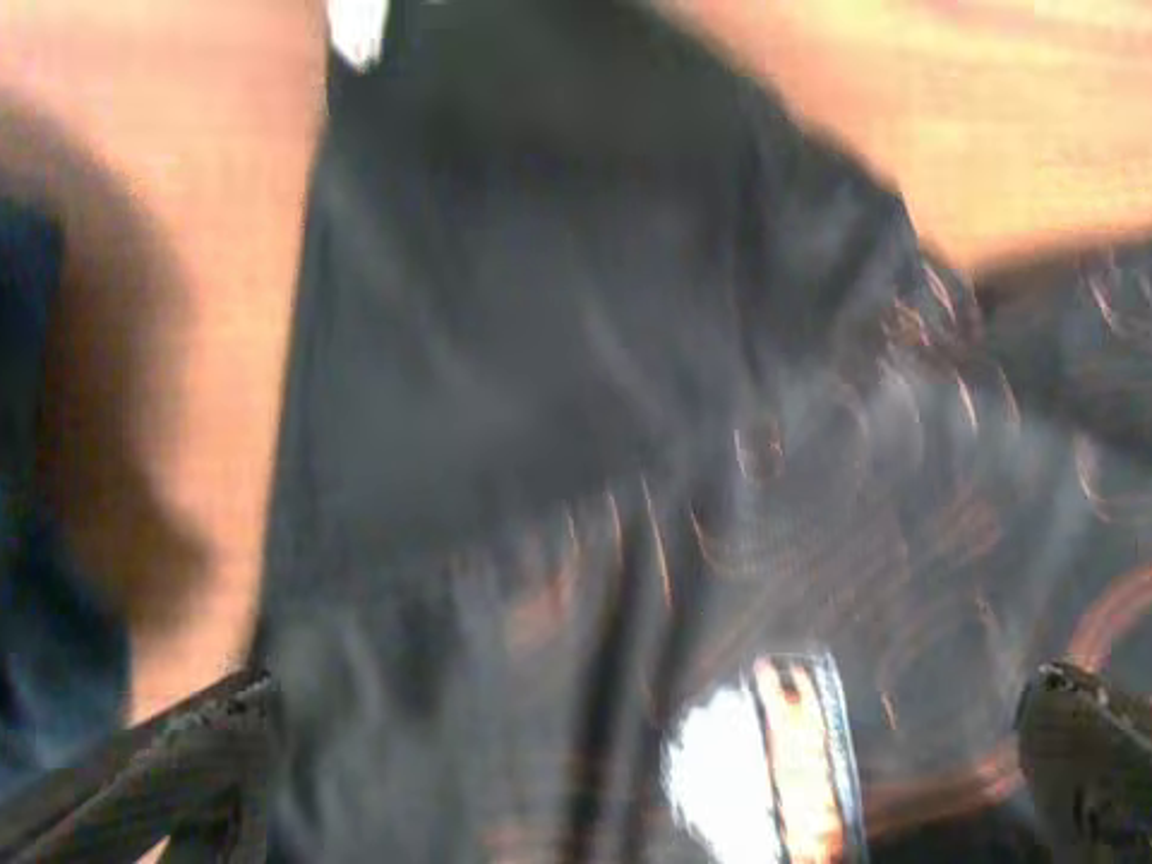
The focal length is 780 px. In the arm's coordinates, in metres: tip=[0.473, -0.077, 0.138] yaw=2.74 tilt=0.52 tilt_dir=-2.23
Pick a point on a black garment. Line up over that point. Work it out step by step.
Black garment: pixel (685, 442)
Going straight down, the gripper lands at: (585, 564)
Offset right in the picture ≈ 0.031 m
Offset up in the picture ≈ 0.038 m
Picture right, in the arm's axes = (cos(yaw), sin(yaw)) = (cos(2.74), sin(2.74)) = (-0.920, 0.391)
Picture up, in the arm's axes = (-sin(yaw), cos(yaw)) = (-0.391, -0.920)
Move = offset right × picture right + offset up × picture up = 0.031 × (-0.920, 0.391) + 0.038 × (-0.391, -0.920) = (-0.043, -0.023) m
New position = tip + move = (0.473, -0.077) + (-0.043, -0.023) = (0.430, -0.100) m
Distance to move = √((-0.043)² + (-0.023)²) = 0.049 m
Lined up before moving (within 0.02 m)? 0.049 ≥ 0.02, so no
